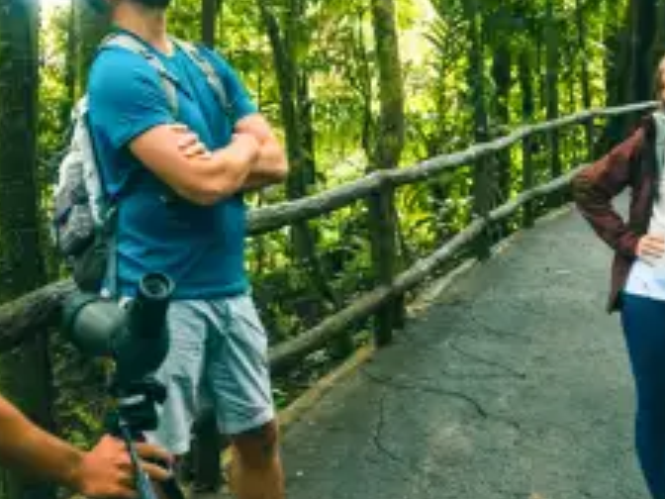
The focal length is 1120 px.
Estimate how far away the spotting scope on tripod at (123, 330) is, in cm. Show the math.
Edges: (146, 275), (146, 383)
Physical span ≈ 21.5 cm
Span in pixels = 383 - 275 = 108 px
Depth = focal length · physical span / span in pixels = 1120 · 21.5 / 108 = 223.0 cm
